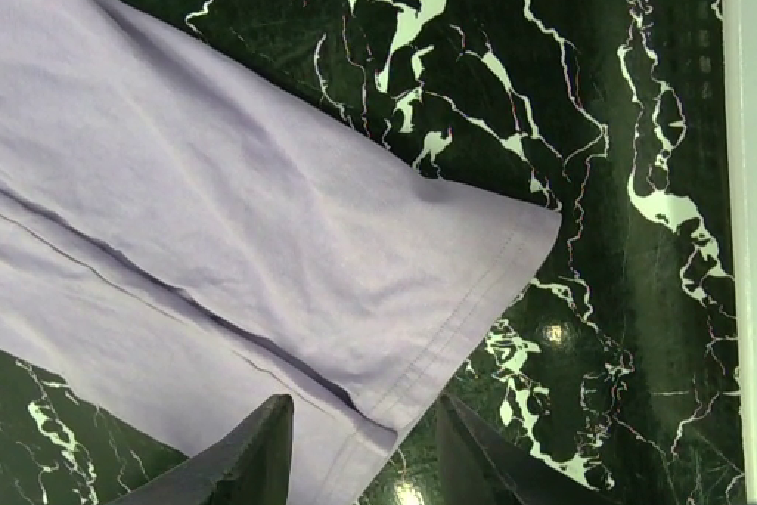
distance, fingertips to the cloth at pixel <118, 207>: 0.209 m
